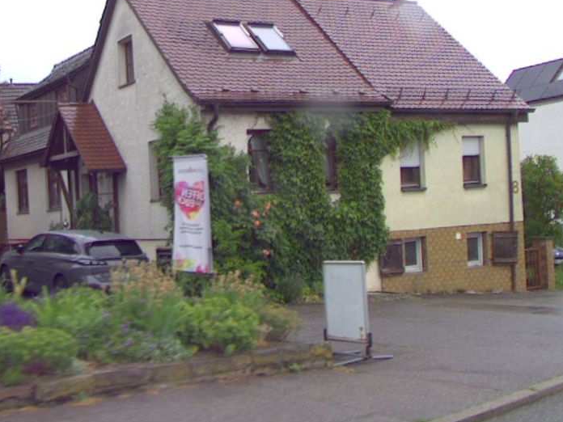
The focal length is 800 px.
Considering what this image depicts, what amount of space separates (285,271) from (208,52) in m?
4.91

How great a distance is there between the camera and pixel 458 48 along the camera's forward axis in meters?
22.7

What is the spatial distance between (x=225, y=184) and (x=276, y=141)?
1774mm

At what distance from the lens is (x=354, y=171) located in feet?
60.6

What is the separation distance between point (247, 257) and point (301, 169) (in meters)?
2.30

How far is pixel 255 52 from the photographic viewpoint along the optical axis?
18695 mm

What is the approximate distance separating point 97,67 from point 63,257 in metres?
6.87

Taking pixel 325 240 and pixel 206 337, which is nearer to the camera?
pixel 206 337

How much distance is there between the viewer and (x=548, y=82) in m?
45.7

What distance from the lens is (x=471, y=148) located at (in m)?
21.1

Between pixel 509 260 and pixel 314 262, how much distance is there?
20.0ft

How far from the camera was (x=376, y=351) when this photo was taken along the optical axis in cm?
983

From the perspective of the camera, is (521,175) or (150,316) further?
(521,175)

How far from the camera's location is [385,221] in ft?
61.8

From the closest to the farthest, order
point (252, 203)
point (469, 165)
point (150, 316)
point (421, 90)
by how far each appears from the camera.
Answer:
point (150, 316) < point (252, 203) < point (421, 90) < point (469, 165)

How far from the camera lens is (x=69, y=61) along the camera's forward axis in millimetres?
26386

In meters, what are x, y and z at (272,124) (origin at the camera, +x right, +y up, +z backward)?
(-0.25, 1.78, -17.41)

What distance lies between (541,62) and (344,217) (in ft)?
108

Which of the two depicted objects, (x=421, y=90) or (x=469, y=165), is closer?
(x=421, y=90)

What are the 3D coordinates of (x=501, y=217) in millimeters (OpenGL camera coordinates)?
(5194, -147, -21250)

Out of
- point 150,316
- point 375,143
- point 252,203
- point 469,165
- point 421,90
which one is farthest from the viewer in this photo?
point 469,165

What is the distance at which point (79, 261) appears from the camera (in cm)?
1481

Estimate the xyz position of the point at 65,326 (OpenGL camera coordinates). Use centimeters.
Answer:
(-198, -103, -721)
